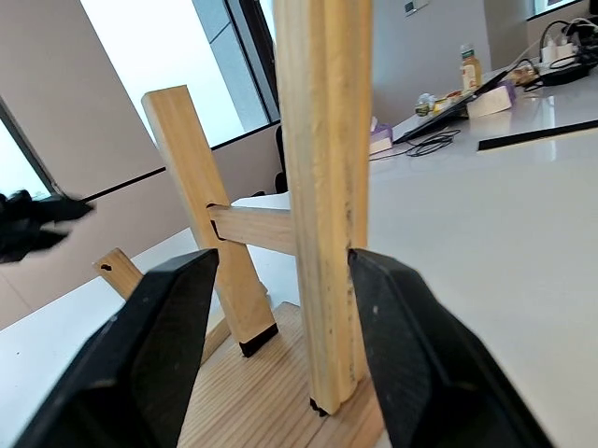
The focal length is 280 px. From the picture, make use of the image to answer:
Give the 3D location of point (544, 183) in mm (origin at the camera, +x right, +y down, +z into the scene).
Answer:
(314, -71, 349)

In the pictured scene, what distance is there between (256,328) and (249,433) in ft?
0.27

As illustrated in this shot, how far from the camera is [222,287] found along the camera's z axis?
23.1 cm

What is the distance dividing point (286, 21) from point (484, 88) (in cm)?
90.0

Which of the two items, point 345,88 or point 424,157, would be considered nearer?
point 345,88

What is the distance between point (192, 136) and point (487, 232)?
1.007 ft

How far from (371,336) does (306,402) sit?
123mm

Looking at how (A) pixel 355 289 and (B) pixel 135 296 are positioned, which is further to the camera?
(A) pixel 355 289

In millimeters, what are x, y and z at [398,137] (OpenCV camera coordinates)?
(347, -331, 908)

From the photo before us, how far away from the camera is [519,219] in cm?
30.3

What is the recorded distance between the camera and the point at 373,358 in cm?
8.3

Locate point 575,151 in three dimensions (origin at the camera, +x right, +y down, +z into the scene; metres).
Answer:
(0.396, -0.124, 0.390)

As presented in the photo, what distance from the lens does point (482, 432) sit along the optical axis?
1.91 inches

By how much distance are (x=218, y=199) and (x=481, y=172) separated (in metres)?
0.43

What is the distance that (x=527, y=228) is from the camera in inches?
11.23

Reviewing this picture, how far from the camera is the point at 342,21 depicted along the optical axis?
95mm

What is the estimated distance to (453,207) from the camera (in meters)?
0.38

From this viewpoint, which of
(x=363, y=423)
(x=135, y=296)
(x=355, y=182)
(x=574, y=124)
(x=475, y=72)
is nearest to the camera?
(x=135, y=296)

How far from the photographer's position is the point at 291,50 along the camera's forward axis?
0.10 metres

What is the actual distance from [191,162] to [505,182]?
407 mm

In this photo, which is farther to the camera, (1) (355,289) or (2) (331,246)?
(2) (331,246)

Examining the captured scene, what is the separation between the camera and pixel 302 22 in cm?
9.2

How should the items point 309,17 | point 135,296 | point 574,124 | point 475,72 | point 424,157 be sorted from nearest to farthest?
point 135,296
point 309,17
point 574,124
point 424,157
point 475,72
